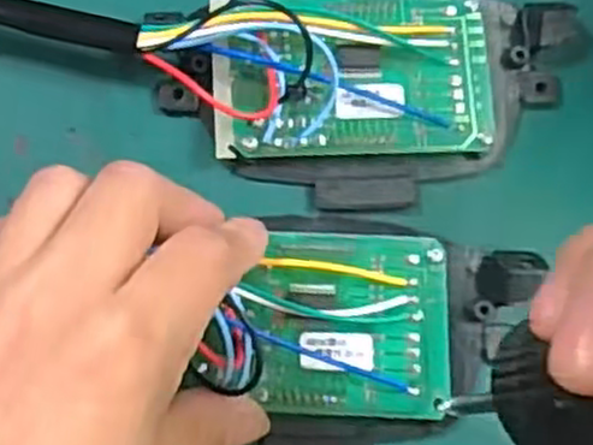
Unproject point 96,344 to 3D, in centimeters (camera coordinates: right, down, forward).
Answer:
(-4.1, 2.5, 17.2)

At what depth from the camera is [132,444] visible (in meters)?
0.175

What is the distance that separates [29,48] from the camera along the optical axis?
248 mm

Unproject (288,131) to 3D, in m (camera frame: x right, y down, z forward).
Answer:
(-0.003, -0.026, 0.251)

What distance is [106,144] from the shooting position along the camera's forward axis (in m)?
0.251

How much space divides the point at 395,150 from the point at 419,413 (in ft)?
0.240

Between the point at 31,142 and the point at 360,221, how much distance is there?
0.100 metres

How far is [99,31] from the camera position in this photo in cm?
25.2

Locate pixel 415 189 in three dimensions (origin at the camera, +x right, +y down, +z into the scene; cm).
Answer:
(3.4, -1.0, 26.2)

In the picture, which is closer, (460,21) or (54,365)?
(54,365)

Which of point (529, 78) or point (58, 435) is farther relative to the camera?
point (529, 78)

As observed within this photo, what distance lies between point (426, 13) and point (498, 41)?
2.3cm

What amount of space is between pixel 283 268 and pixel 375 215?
34 mm

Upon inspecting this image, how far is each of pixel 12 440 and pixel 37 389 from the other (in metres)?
0.011

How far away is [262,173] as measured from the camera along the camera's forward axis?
252 millimetres

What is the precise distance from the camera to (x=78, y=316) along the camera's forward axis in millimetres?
175

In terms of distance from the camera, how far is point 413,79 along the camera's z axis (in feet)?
0.852

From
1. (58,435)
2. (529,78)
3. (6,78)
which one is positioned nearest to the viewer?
(58,435)

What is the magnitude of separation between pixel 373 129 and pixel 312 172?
0.071 ft

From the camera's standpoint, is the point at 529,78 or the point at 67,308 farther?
the point at 529,78

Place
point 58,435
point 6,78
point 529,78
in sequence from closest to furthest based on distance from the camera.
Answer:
point 58,435, point 6,78, point 529,78

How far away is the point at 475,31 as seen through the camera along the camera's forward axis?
263 millimetres

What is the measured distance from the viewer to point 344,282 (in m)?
0.248
